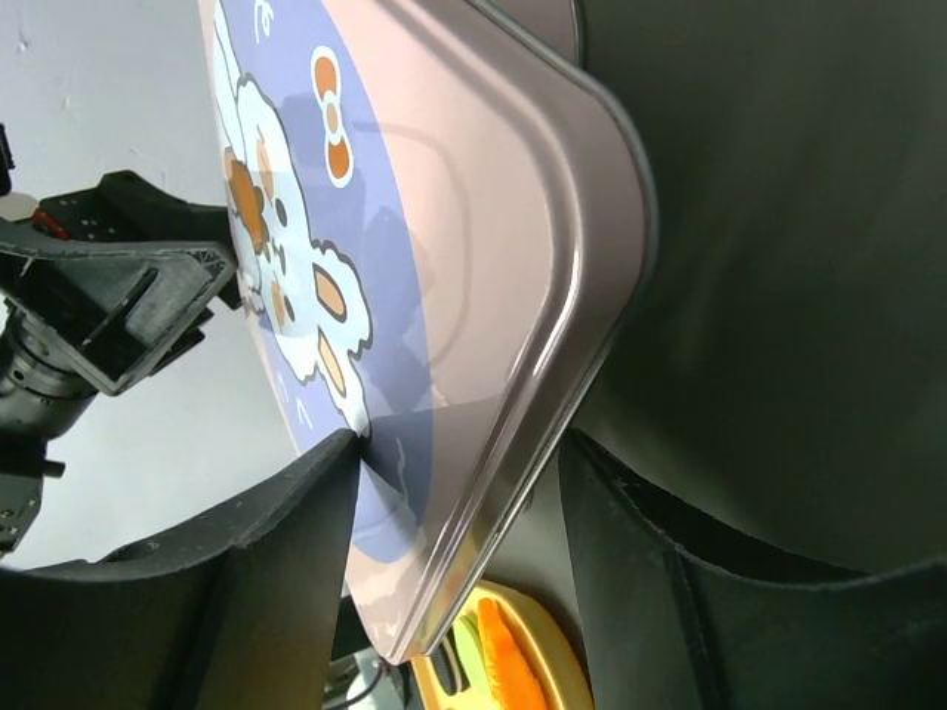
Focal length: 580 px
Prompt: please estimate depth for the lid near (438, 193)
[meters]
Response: 0.08

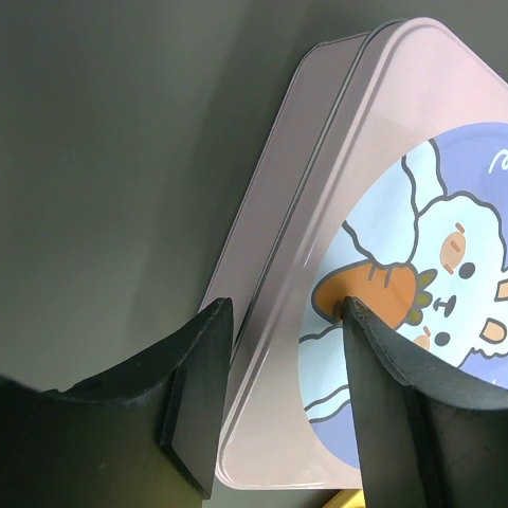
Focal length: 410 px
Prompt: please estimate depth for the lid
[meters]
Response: 0.16

